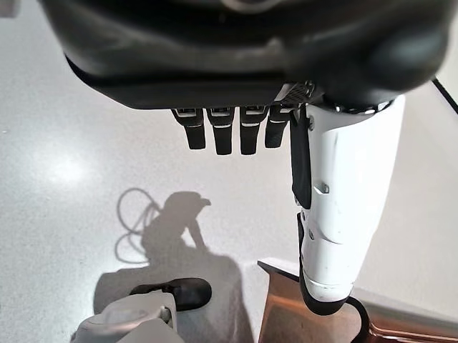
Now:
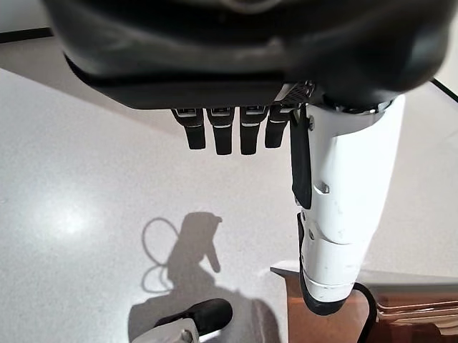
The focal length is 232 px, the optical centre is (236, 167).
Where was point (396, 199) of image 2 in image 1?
[396, 224]
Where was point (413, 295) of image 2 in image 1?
[406, 322]
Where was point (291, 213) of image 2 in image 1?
[291, 212]
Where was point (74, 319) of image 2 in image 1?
[53, 265]
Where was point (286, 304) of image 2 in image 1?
[265, 300]
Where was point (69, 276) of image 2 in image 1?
[56, 222]
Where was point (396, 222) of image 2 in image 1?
[390, 246]
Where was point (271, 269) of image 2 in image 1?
[258, 262]
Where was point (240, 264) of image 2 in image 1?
[229, 250]
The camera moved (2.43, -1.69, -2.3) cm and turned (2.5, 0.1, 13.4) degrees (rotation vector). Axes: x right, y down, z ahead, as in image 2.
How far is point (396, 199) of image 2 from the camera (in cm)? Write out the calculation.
Same point in image 1: (396, 224)
Lens distortion: small
Corrected for the turn = (396, 224) rotated by (-2.5, -0.1, -13.4) degrees = (407, 196)
Disparity in x = 407 − 396 = 11 px
Pixels from centre = 407 − 236 = 171 px
Depth = (focal length × move right − pixels from centre × move ahead) / disparity = (232 × 2.43 − 171 × (-2.3)) / 11 = (563.76 − (-393.3)) / 11 = 957.06 / 11 = 87.0 cm
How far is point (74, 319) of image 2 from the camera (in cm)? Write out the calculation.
Same point in image 1: (53, 265)
Lens distortion: small
Corrected for the turn = (53, 265) rotated by (-2.5, -0.1, -13.4) degrees = (78, 318)
Disparity in x = 78 − 74 = 4 px, too small to triangulate
Depth ≈ 51.4 cm
